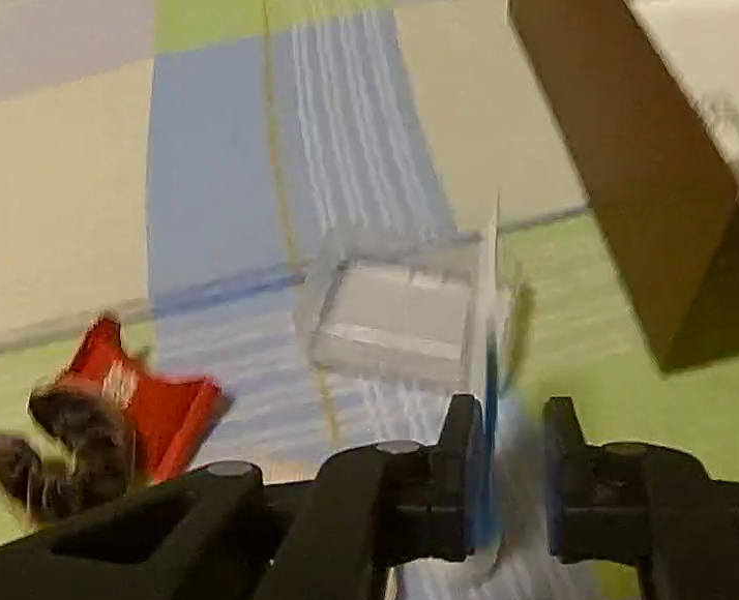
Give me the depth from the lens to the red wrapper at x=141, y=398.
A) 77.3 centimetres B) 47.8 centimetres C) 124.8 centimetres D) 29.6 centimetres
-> D)
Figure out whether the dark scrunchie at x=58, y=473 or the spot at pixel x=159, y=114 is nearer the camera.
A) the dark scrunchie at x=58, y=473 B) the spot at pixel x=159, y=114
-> A)
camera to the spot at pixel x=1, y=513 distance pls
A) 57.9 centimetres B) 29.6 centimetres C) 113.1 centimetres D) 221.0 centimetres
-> B)
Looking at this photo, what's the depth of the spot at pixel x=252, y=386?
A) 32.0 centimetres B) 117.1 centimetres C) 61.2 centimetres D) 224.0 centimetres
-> A)
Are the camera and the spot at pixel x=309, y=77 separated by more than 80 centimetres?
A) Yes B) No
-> B)
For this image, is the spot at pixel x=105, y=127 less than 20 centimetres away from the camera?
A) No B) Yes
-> A)
